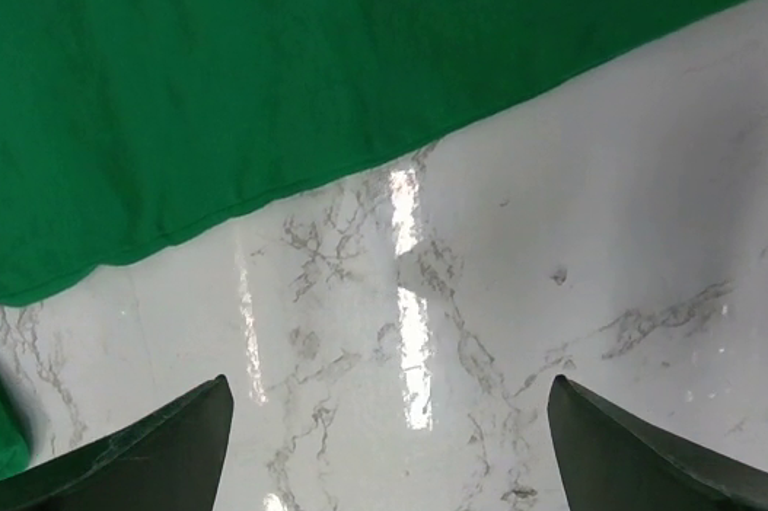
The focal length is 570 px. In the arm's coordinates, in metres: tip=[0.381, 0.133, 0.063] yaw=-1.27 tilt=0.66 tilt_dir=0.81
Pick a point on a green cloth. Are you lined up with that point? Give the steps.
Green cloth: pixel (124, 107)
Spot straight below the gripper: (442, 335)
Offset right in the picture ≈ -0.120 m
Offset up in the picture ≈ 0.077 m
Picture right, in the arm's axes = (cos(yaw), sin(yaw)) = (cos(-1.27), sin(-1.27)) = (0.296, -0.955)
Picture up, in the arm's axes = (-sin(yaw), cos(yaw)) = (0.955, 0.296)
Move = offset right * picture right + offset up * picture up = -0.120 * (0.296, -0.955) + 0.077 * (0.955, 0.296) = (0.038, 0.137) m
New position = tip + move = (0.381, 0.133) + (0.038, 0.137) = (0.419, 0.270) m
Length of the move = sqrt(0.038^2 + 0.137^2) = 0.142 m
Lined up (within 0.02 m)? 0.142 >= 0.02, so no
